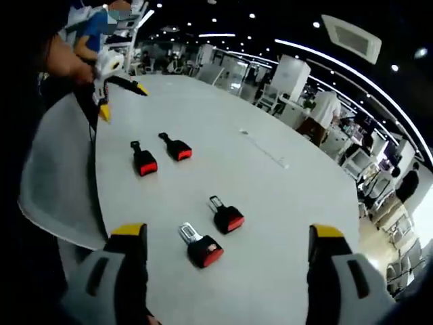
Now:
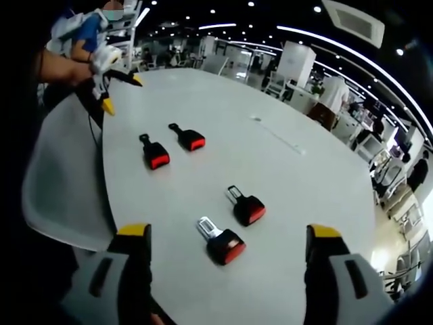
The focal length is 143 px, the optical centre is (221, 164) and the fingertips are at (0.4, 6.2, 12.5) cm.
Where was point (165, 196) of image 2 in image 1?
[151, 201]
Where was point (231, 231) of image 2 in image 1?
[210, 238]
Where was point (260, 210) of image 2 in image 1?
[238, 219]
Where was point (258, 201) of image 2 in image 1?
[237, 211]
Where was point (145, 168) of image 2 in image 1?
[134, 175]
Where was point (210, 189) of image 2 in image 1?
[194, 198]
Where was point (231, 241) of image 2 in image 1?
[210, 246]
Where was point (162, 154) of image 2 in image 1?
[151, 161]
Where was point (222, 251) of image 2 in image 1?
[201, 255]
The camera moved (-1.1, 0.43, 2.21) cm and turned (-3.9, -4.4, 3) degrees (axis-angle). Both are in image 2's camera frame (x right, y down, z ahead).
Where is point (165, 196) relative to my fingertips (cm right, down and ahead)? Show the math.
Match in image 1: (151, 201)
Lens distortion: too large to triangulate
Depth by eye ~ 25.9 cm
Right of the camera ~ -11.0 cm
Down from the camera ~ 6.1 cm
From the fingertips = (right, down, depth) - fingertips = (-11.0, 6.1, 25.9) - (0.4, 6.2, 12.5) = (-11.4, -0.1, 13.4) cm
Would the fingertips close on that exact spot? no
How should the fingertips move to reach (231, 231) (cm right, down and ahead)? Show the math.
Match in image 1: (210, 238)
Lens distortion: small
Corrected for the turn = (210, 238) rotated by (3.9, 4.4, -3) degrees = (225, 226)
Shift in x = 225 - 231 = -6 px, too small to triangulate
Depth by eye ~ 20.7 cm
Right of the camera ~ 1.6 cm
Down from the camera ~ 10.6 cm
From the fingertips = (right, down, depth) - fingertips = (1.6, 10.6, 20.7) - (0.4, 6.2, 12.5) = (1.2, 4.4, 8.2) cm
Would the fingertips close on that exact spot? no
